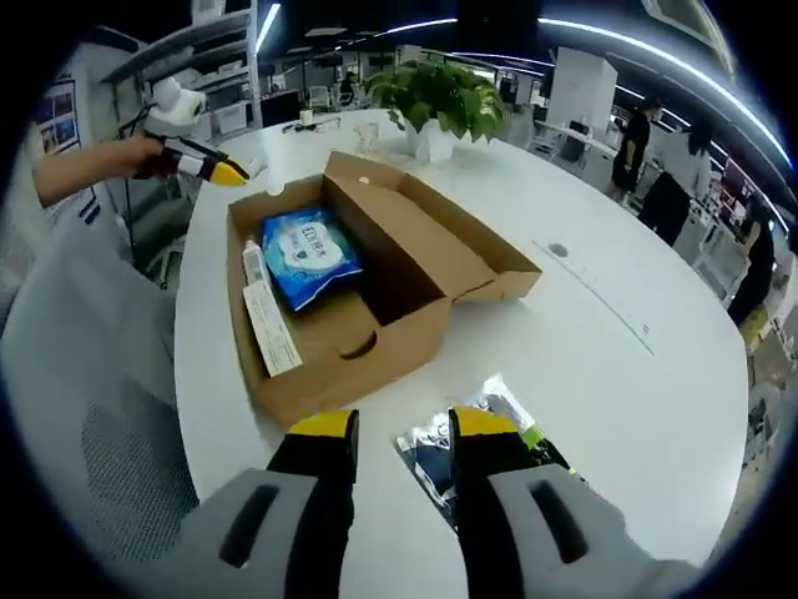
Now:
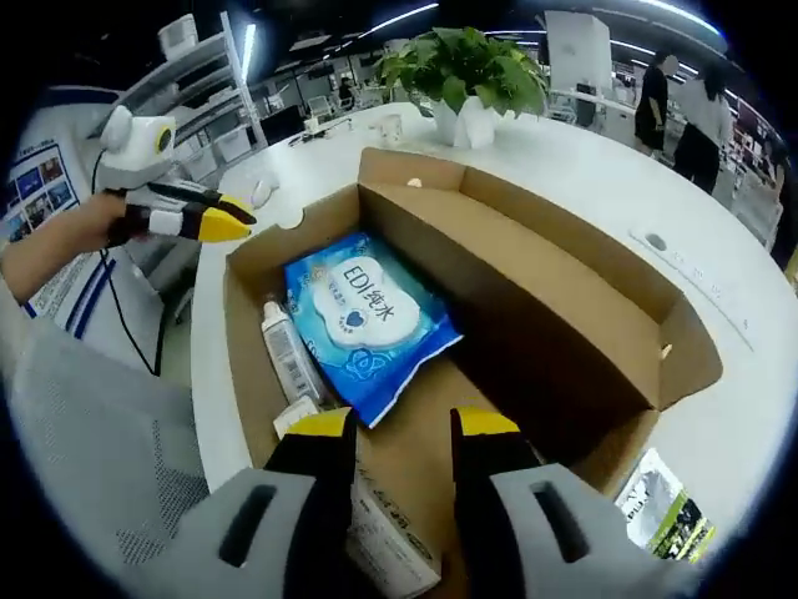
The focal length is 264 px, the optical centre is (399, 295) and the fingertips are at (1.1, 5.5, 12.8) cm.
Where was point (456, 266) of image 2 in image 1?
[373, 236]
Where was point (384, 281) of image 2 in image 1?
[326, 237]
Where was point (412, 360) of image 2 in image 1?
[329, 277]
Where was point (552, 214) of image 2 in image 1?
[458, 215]
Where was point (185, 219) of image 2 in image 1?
[204, 165]
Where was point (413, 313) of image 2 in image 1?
[337, 256]
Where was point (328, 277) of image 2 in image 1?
[292, 231]
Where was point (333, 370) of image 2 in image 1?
[282, 279]
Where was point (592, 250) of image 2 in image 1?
[480, 241]
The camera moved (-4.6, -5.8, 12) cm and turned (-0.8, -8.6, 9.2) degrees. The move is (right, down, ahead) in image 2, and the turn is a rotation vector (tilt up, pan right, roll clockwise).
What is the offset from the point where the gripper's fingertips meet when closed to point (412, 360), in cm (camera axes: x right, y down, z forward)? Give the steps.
Match in image 1: (329, 277)
Lens distortion: small
With the camera's turn undone = (329, 277) rotated by (0.8, 8.6, -9.2) degrees = (368, 282)
Shift in y = 282 - 360 = -78 px
Pixels from centre = 282 - 295 = -13 px
Depth = (focal length × move down - pixels from centre × move ahead) / shift = (264 × (-5.8) - (-13) × 12) / (-78) = (-1531.2 - (-156)) / (-78) = -1375.2 / (-78) = 17.6 cm
Right of the camera = (x - centre x) × depth / focal length = (412 - 399) × 17.6 / 264 = 0.9 cm
Down from the camera = (y - centre y) × depth / focal length = (360 - 295) × 17.6 / 264 = 4.3 cm
Offset = (right, down, depth) - fingertips = (0.9, 4.3, 17.6) - (1.1, 5.5, 12.8) = (-0.2, -1.2, 4.8) cm
Is that point where the fingertips would close? no
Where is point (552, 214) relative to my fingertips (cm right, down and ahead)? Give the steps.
Match in image 1: (458, 215)
Lens distortion: too large to triangulate
Estimated depth ≈ 23.1 cm
Right of the camera ≈ 15.9 cm
Down from the camera ≈ -8.5 cm
Offset = (right, down, depth) - fingertips = (15.9, -8.5, 23.1) - (1.1, 5.5, 12.8) = (14.8, -14.0, 10.3) cm
Is that point where the fingertips would close? no
